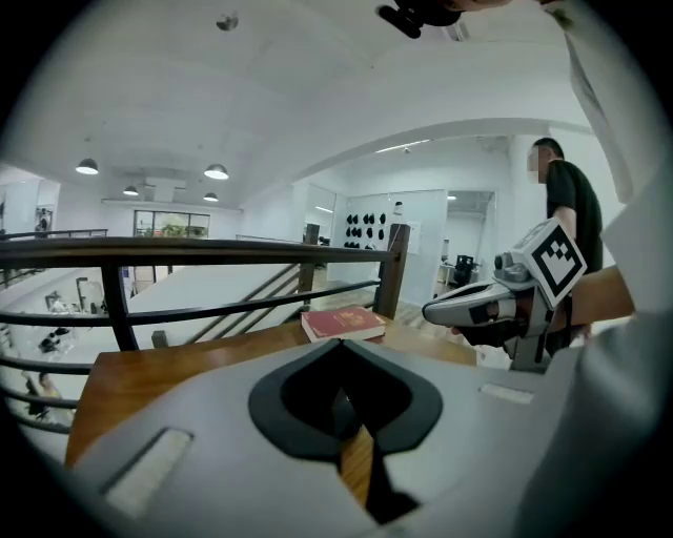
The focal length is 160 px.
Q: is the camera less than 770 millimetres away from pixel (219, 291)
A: Nope
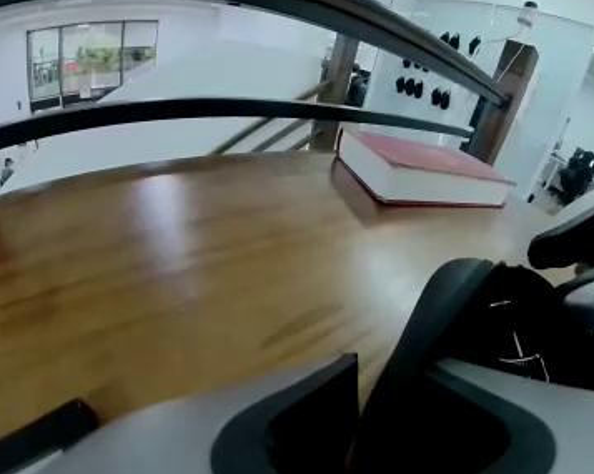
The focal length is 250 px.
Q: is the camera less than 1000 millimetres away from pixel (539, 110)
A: Nope
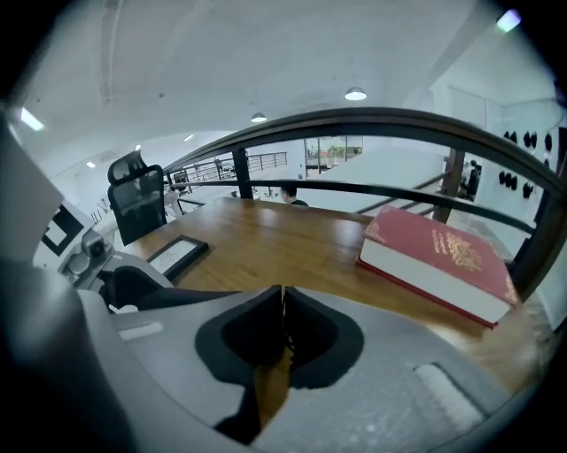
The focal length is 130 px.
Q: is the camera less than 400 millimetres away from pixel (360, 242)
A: Yep
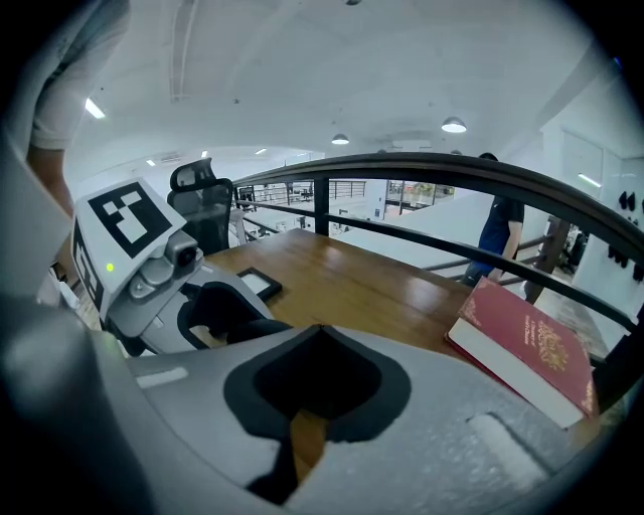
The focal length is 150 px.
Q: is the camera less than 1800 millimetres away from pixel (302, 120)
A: Nope
